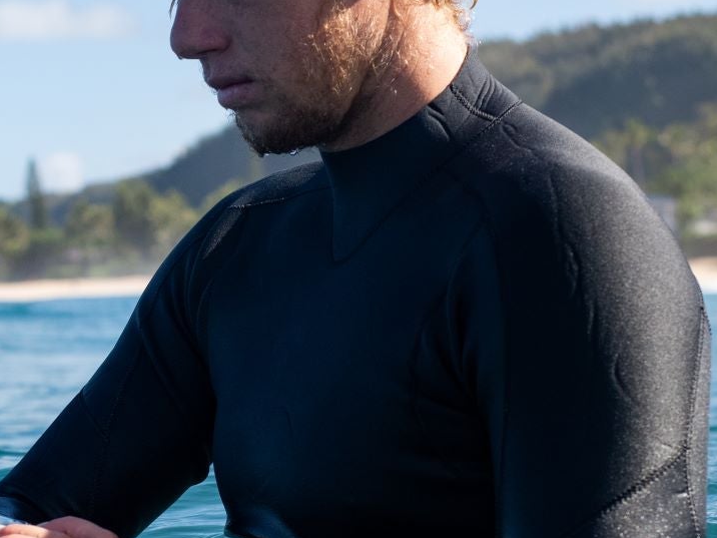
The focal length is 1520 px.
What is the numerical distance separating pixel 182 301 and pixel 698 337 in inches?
42.4

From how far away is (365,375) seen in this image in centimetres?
250

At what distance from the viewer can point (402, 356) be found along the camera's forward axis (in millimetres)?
2466

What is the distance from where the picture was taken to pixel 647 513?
223cm

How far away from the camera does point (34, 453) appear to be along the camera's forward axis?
9.65 feet

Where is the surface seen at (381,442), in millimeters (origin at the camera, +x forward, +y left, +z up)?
(2503, -36, -284)

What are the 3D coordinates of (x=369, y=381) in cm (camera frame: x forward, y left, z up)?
(250, -2, -18)

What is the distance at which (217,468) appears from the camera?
289cm

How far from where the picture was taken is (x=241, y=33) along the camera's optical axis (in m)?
2.49

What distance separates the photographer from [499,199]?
7.88 feet

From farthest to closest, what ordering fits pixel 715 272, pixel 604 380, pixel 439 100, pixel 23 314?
pixel 715 272 > pixel 23 314 > pixel 439 100 > pixel 604 380

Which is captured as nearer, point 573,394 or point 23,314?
point 573,394

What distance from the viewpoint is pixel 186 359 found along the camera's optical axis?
3018 millimetres

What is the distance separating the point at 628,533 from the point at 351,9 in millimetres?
944

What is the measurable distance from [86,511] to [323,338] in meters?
0.69

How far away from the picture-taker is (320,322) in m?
2.61

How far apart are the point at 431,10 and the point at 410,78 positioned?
12 centimetres

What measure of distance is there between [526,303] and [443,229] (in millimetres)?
255

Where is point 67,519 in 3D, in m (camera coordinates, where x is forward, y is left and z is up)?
(2.64, 0.51, -0.44)

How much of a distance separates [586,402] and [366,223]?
0.60 meters

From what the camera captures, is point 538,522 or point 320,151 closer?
point 538,522

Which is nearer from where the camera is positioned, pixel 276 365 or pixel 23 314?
pixel 276 365

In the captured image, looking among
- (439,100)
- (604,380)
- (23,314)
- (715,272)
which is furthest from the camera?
(715,272)
